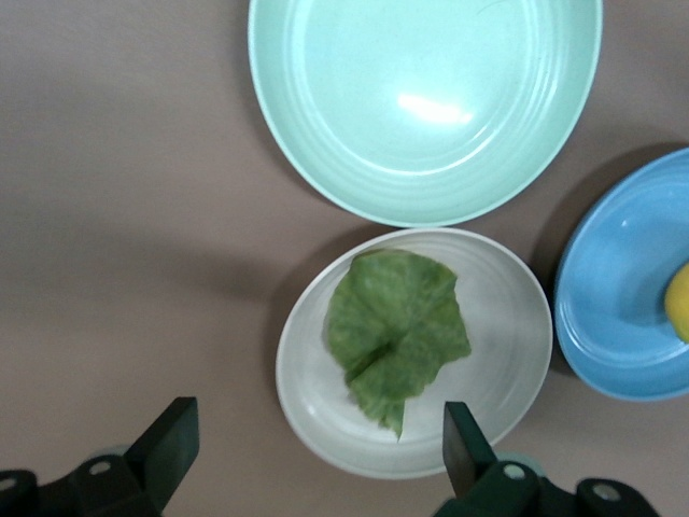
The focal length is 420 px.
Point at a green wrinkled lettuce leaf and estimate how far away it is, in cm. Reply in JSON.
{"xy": [395, 325], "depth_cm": 26.9}
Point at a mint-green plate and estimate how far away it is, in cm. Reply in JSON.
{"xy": [420, 112], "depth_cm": 25.5}
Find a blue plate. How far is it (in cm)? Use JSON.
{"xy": [620, 344], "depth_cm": 33.4}
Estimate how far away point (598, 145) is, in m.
0.283
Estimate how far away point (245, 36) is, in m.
0.233
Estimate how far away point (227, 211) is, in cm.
26.2
